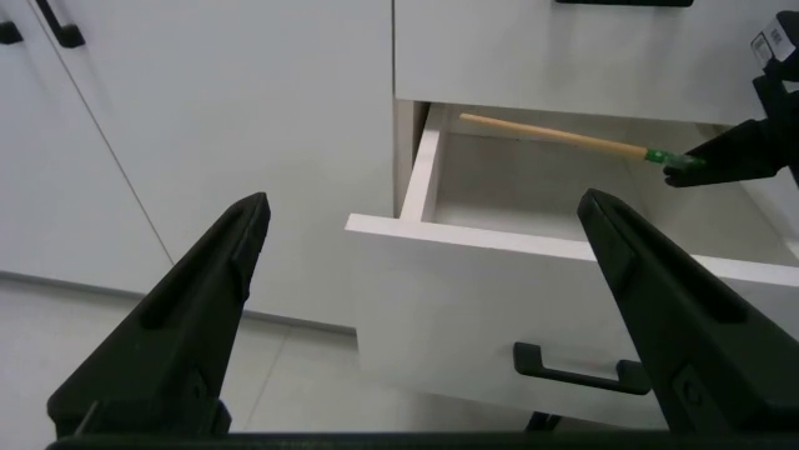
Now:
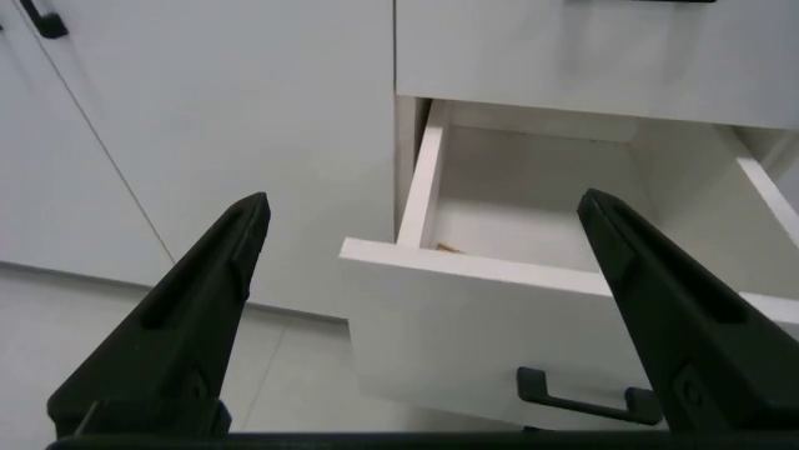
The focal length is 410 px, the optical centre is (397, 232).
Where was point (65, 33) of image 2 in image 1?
[82, 43]
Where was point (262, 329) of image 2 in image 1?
[262, 339]
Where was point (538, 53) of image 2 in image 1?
[529, 56]
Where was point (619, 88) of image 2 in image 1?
[607, 88]
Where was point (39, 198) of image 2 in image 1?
[46, 205]
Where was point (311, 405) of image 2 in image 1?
[311, 413]
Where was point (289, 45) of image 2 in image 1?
[294, 51]
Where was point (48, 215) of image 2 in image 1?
[54, 223]
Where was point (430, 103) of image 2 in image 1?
[427, 108]
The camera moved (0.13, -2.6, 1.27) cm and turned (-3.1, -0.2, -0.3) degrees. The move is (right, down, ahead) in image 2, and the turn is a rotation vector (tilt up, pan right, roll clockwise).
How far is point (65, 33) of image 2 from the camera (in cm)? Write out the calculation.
In image 1: (82, 43)
Lens distortion: small
With the camera's turn undone = (82, 43) rotated by (3.1, 0.2, 0.3) degrees = (77, 14)
Disparity in y = 14 - 33 = -19 px
Pixels from centre = 14 - 232 = -218 px
Depth = (focal length * move down - pixels from centre * move ahead) / disparity = (410 * (-2.6) - (-218) * 1.27) / (-19) = (-1066 - (-276.86)) / (-19) = -789.14 / (-19) = 41.5 cm
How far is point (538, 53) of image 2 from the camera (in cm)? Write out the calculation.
In image 1: (529, 56)
Lens distortion: small
With the camera's turn undone = (529, 56) rotated by (3.1, 0.2, 0.3) degrees = (535, 30)
Disparity in y = 30 - 53 = -23 px
Pixels from centre = 30 - 232 = -202 px
Depth = (focal length * move down - pixels from centre * move ahead) / disparity = (410 * (-2.6) - (-202) * 1.27) / (-23) = (-1066 - (-256.54)) / (-23) = -809.46 / (-23) = 35.2 cm
